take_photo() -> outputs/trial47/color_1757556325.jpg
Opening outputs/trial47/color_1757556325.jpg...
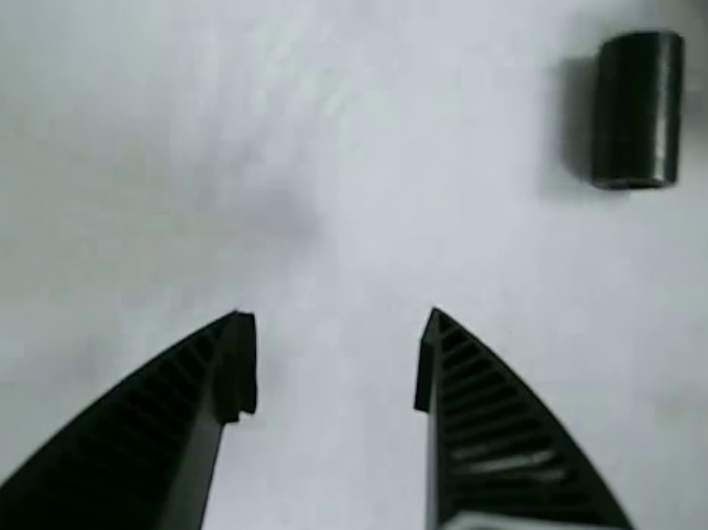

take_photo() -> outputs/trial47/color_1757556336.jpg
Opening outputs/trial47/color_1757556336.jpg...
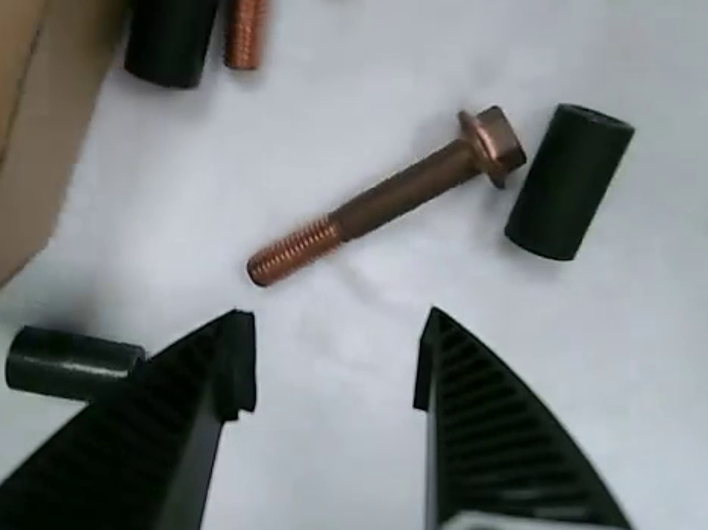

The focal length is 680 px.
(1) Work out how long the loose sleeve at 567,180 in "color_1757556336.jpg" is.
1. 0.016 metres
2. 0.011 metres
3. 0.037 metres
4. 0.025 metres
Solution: 3. 0.037 metres
